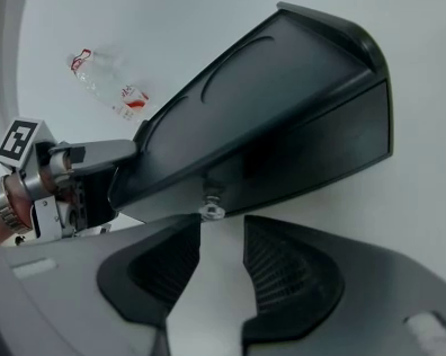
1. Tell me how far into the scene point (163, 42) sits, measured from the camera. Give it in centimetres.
29.0 cm
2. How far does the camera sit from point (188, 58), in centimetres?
32.8 cm
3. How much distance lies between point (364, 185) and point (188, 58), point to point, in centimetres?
40.8 cm
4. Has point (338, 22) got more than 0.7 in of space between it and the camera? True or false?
true
